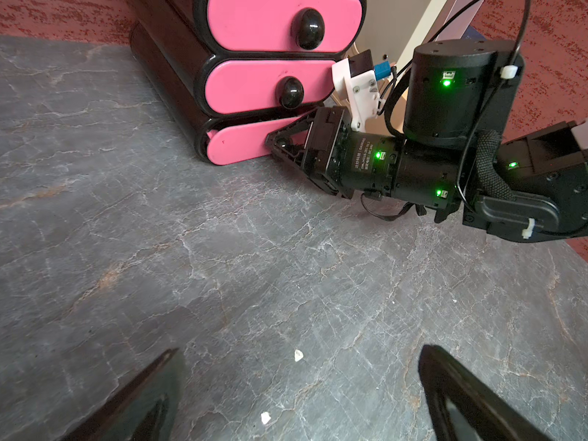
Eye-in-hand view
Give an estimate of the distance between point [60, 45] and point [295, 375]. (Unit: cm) 48.2 cm
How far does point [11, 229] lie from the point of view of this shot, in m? 0.208 m
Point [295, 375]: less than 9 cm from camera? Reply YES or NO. NO
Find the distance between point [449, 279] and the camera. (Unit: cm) 32.4 cm
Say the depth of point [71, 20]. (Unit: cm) 35.8 cm
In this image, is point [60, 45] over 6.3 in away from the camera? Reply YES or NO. YES
